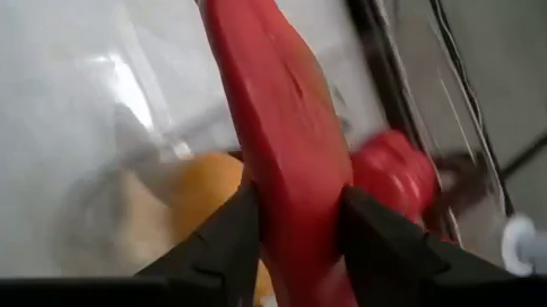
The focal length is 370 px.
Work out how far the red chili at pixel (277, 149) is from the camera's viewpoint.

about 10 cm

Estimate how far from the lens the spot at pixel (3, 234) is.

about 22 cm

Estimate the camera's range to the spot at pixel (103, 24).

about 25 cm

